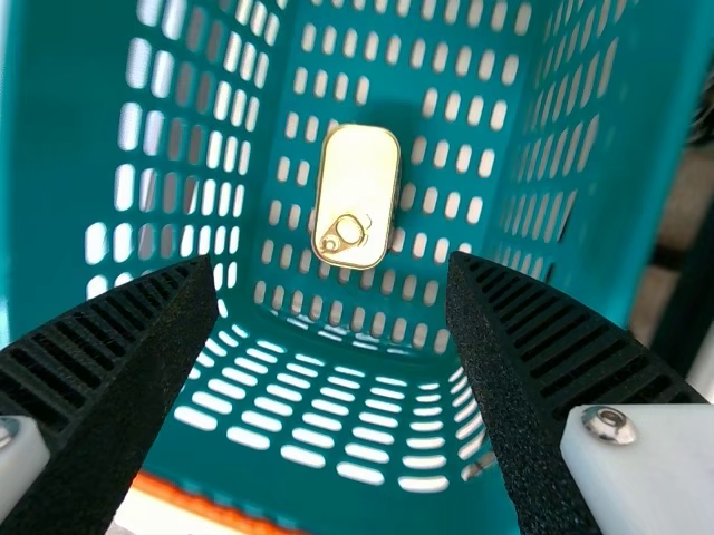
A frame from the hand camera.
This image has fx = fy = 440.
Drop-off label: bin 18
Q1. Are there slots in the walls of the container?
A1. Yes, many slots.

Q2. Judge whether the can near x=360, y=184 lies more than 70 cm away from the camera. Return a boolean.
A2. False

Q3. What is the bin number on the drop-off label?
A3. The drop-off label says bin 18.

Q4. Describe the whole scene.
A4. A camera looks down into a teal plastic basket with rows of rounded slots. A gold rectangular tin with rounded corners and a pull tab lies inside it. Two black ridged gripper fingers with white parts reach in from the lower left and right.

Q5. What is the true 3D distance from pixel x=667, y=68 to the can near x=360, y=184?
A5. It's about 20.0 cm.

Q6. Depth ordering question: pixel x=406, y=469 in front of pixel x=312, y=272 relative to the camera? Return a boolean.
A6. True

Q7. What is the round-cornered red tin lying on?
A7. The tin is gold, not red; it lies on the slotted teal plastic.

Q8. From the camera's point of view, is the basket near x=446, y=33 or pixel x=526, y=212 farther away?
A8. The basket near x=446, y=33 is further away.

